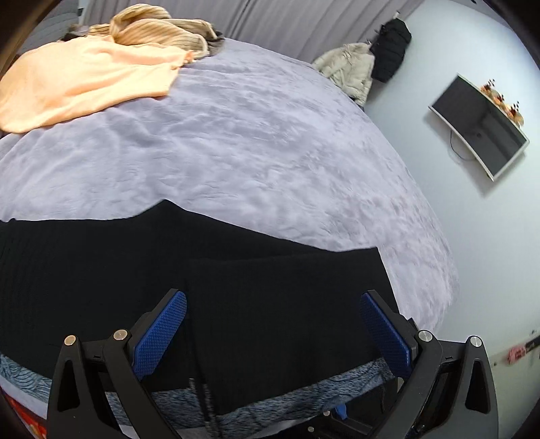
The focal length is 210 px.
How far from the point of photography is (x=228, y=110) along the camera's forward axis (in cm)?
38.3

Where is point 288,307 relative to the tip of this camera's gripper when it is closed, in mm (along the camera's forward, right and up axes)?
(46, 15, -34)

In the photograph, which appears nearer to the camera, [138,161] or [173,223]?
[173,223]

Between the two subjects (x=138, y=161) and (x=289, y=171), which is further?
(x=289, y=171)

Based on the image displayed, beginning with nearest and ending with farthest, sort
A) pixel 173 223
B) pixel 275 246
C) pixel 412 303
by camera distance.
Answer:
1. pixel 173 223
2. pixel 275 246
3. pixel 412 303

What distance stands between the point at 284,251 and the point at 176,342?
0.474 ft

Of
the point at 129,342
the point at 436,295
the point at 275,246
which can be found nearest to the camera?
the point at 129,342

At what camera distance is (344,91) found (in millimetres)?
1499

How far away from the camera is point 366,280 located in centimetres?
22.2

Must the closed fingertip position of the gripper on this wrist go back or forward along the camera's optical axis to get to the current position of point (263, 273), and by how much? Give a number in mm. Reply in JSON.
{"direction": "forward", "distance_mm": 55}

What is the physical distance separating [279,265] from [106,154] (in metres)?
0.288

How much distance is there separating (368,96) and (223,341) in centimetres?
230.3

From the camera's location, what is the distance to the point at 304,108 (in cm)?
53.5

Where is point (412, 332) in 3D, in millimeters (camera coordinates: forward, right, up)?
(65, 59, -43)

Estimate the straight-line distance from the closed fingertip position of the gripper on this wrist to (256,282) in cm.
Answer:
5.2

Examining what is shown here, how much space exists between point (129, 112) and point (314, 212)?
380mm

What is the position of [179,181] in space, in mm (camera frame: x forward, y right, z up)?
(246, -119, 63)

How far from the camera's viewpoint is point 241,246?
20.9 centimetres

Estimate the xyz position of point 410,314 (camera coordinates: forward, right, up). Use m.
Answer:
(0.277, 0.237, -0.144)

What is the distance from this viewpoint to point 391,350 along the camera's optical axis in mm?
68

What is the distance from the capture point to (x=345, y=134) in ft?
1.821

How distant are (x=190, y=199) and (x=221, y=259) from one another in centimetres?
9.4

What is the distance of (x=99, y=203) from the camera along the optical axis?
0.182m

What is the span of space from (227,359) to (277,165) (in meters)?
0.297

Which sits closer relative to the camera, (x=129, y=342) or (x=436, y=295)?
(x=129, y=342)

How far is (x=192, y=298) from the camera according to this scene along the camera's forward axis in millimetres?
155

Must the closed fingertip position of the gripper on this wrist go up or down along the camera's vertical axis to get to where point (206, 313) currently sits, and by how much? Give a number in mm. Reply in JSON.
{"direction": "down", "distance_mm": 31}
